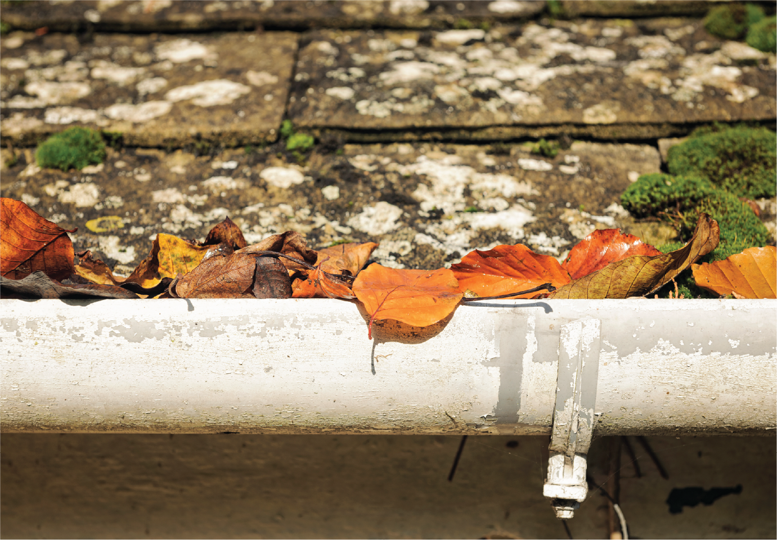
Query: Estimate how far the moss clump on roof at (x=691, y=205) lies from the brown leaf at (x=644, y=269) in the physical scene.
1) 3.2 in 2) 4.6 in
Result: 2)
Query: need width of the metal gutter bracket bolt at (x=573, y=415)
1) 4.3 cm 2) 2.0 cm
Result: 2)
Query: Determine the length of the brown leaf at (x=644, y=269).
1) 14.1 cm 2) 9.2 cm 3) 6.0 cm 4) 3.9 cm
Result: 2)
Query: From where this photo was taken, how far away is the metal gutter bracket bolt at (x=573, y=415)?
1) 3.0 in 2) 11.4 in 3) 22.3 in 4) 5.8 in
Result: 2)
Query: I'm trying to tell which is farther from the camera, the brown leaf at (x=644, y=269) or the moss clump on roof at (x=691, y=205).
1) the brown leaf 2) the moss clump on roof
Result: 2)
